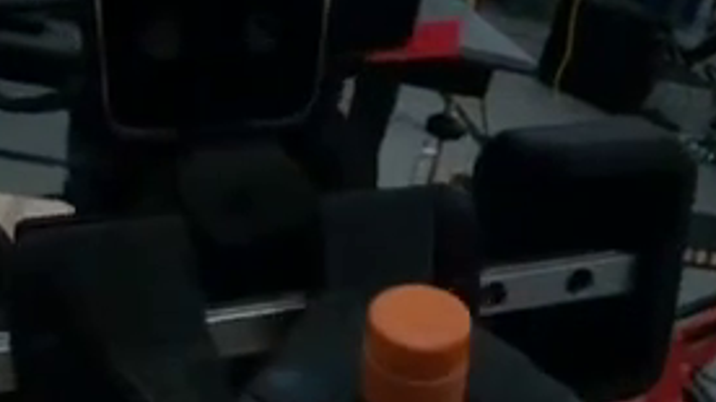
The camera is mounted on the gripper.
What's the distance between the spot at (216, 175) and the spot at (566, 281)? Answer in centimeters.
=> 7.7 cm
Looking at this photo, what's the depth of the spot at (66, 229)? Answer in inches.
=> 5.2 in
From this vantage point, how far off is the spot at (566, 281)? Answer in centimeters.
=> 18.2 cm
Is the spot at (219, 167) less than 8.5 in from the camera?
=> yes
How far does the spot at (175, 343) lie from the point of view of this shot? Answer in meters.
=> 0.126 m
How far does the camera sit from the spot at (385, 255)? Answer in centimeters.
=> 14.3 cm
